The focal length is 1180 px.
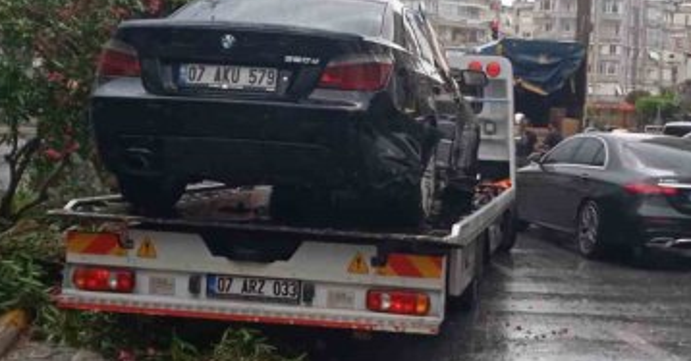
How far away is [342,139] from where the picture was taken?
6.29 metres

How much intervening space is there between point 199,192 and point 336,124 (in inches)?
94.8

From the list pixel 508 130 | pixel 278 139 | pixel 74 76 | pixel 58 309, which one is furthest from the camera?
pixel 508 130

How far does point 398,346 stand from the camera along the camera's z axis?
7.82m

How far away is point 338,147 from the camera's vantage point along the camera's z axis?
20.7ft

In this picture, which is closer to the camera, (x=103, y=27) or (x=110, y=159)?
(x=110, y=159)

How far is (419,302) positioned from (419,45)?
226 cm

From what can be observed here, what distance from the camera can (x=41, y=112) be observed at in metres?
9.17

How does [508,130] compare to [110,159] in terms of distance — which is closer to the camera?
[110,159]

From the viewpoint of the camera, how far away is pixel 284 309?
6.72 m

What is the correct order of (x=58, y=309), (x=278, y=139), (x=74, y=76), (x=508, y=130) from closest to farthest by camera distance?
(x=278, y=139) < (x=58, y=309) < (x=74, y=76) < (x=508, y=130)

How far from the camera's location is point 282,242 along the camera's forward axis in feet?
22.2

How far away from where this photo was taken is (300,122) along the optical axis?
249 inches

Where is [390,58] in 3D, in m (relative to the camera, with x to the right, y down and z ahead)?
(0.26, -0.68, 6.60)

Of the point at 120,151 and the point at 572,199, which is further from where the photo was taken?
the point at 572,199

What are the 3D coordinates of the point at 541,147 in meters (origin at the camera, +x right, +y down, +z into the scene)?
(3.69, -0.62, 21.97)

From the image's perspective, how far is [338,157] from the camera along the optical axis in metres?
6.34

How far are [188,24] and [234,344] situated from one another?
187 centimetres

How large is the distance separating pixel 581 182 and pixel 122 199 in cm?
673

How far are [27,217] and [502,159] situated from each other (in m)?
5.50

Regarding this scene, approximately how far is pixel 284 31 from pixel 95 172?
4.06 m

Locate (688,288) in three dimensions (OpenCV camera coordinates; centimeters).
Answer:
(322, 102, 1089)

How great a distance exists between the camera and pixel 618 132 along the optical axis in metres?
13.5
